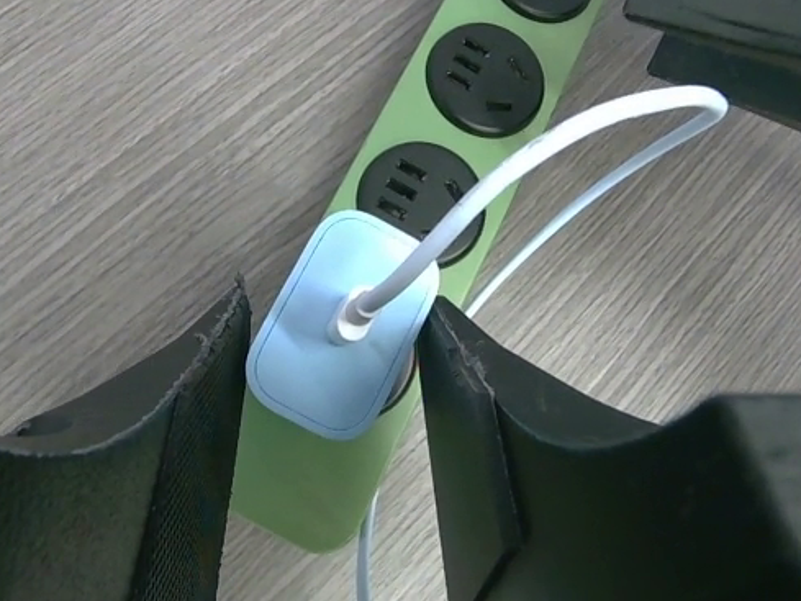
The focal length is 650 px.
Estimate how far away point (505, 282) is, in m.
0.207
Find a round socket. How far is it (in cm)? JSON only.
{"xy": [485, 79], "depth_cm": 18.7}
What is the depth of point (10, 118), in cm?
19.4
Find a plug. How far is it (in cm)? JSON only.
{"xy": [328, 382], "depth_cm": 12.1}
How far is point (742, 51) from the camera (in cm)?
12.9
